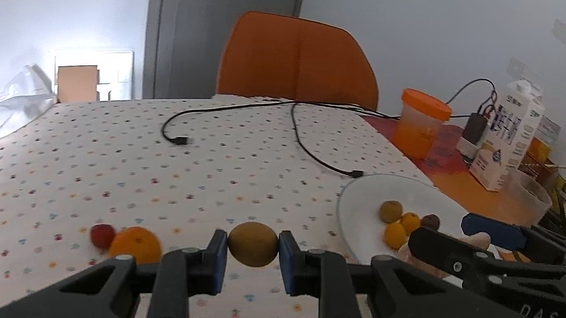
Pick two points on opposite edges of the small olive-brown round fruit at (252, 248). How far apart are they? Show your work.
Real size ≈ 2.1 cm
Edge pixels: (252, 222), (252, 266)
Size in the image = 266 − 222 = 44 px
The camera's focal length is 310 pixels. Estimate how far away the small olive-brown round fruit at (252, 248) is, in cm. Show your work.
Distance from the camera = focal length × real size / size in the image = 310 × 2.1 / 44 = 14.8 cm
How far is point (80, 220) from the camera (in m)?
0.253
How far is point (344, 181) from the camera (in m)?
0.397
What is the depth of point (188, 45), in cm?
160.8
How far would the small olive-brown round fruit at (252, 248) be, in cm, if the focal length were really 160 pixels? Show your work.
Distance from the camera = focal length × real size / size in the image = 160 × 2.1 / 44 = 7.6 cm
